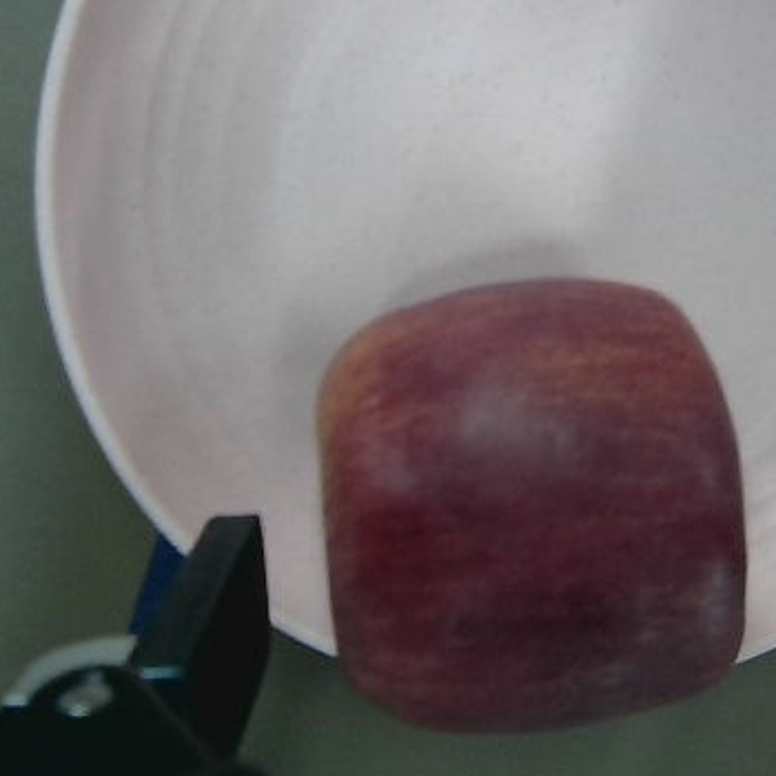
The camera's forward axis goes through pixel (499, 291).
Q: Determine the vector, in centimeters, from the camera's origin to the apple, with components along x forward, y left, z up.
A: [15.1, -0.4, -2.2]
